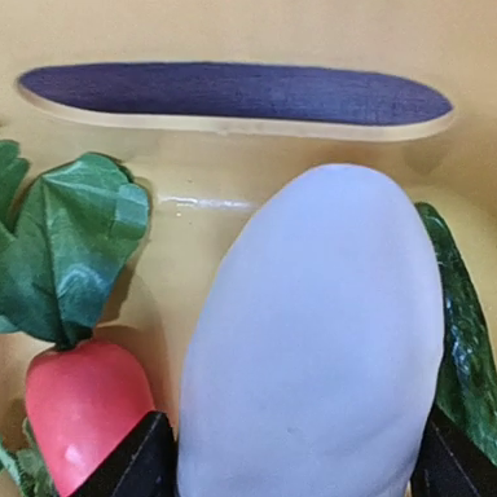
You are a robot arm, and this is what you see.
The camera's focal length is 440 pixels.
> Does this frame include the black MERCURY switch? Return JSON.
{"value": false}
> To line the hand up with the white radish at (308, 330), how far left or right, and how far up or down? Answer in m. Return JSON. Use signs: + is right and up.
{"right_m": 0.002, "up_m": 0.037}
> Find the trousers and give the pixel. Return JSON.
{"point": null}
